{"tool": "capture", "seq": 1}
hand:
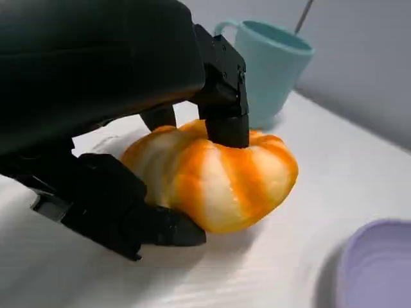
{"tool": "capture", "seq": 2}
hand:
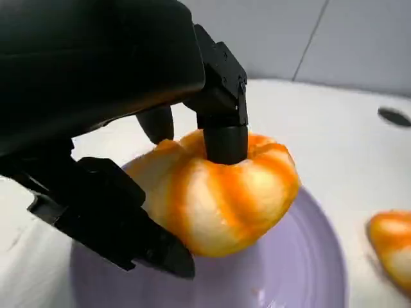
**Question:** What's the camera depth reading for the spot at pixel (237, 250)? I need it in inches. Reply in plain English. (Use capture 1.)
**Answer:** 7 in, roughly.

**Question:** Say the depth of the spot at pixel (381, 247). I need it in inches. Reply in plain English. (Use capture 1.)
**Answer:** Estimated at 7 in.

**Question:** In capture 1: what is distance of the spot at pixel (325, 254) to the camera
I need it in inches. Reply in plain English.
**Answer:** Approximately 7 in.

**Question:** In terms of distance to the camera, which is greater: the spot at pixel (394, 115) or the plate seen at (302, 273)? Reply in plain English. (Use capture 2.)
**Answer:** Looks like the spot at pixel (394, 115).

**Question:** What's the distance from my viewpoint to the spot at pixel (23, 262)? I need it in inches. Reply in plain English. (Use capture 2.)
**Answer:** I'd say 7 in.

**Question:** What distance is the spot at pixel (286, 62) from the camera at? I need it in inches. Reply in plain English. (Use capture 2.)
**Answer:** Around 15 in.

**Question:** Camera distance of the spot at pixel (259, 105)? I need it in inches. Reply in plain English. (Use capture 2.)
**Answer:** Roughly 14 in.

